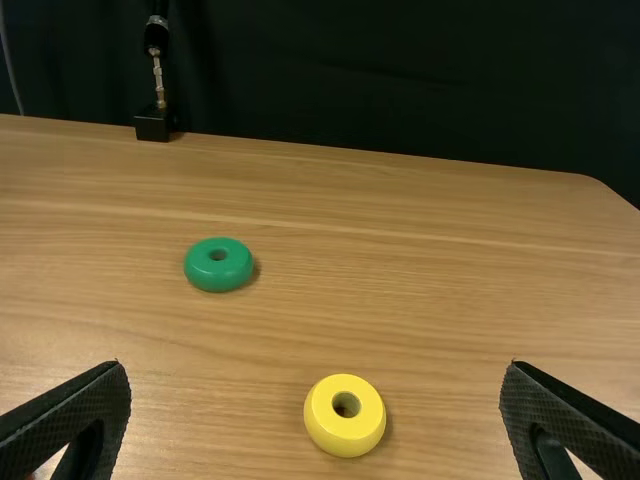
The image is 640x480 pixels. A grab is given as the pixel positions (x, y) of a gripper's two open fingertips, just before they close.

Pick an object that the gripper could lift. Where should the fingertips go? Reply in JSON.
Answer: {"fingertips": [[172, 273], [265, 267]]}

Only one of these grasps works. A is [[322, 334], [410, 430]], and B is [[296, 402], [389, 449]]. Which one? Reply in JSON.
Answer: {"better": "B", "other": "slips"}

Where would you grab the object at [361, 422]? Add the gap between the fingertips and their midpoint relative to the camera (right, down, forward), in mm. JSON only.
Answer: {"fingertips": [[287, 403], [399, 442]], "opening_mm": 70, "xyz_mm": [17, 110, 234]}

